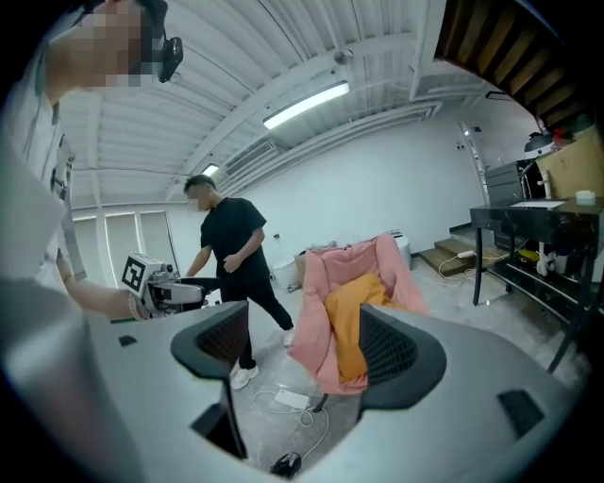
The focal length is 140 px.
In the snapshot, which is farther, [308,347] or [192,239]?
[192,239]

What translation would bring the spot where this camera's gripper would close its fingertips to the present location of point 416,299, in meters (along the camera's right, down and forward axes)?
(0.527, 0.237, 0.407)

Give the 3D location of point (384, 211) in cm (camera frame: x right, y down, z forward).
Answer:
(151.4, -44.5, 239.3)

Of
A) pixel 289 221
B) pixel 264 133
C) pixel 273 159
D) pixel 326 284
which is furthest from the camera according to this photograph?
pixel 289 221

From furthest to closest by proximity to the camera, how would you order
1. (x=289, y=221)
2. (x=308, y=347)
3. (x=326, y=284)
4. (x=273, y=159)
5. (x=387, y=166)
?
(x=289, y=221) > (x=273, y=159) > (x=387, y=166) > (x=326, y=284) > (x=308, y=347)

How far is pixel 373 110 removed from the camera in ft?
6.423

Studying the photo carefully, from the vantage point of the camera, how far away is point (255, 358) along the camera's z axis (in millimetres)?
1106

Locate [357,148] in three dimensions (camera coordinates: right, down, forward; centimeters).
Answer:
(106.4, -169.6, 241.1)

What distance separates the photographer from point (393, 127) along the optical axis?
204.5cm

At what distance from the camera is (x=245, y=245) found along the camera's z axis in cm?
93.9

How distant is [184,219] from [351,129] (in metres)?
4.630

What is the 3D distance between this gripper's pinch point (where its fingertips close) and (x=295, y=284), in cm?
264.3

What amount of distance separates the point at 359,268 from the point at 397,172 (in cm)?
231.8

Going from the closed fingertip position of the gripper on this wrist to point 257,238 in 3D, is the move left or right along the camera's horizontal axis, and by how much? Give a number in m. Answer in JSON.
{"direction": "left", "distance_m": 0.312}

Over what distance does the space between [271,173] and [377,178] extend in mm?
2299

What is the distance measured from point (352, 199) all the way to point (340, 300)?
2286 mm

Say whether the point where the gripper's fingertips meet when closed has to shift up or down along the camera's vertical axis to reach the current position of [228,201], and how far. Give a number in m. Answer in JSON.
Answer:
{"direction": "up", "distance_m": 0.309}

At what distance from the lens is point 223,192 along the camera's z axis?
3.362m

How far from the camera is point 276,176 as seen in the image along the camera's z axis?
3.209 metres

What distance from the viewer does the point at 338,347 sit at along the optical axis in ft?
1.707

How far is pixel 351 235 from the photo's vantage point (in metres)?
2.703

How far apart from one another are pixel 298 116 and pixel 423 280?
3.129 metres

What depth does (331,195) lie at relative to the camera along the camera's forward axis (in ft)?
9.049

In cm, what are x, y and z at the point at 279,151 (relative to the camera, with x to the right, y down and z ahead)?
(-44.4, -167.5, 256.3)

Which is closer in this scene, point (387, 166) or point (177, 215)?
point (387, 166)

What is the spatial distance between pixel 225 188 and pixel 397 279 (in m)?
3.965

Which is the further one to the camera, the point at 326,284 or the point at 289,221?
the point at 289,221
